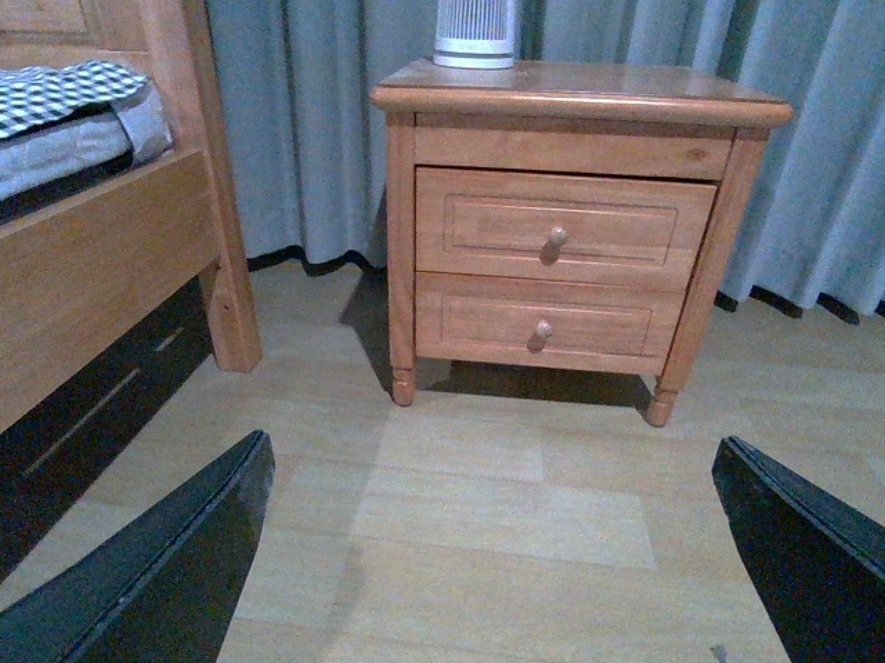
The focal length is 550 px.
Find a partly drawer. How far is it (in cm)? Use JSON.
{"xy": [468, 141], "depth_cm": 64.7}
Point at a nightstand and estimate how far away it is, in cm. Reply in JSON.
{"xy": [567, 199], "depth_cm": 68.1}
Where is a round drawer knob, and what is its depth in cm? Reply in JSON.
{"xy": [557, 235], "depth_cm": 70.0}
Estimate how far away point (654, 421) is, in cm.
85.0
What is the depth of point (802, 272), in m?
1.128
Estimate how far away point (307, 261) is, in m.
1.328
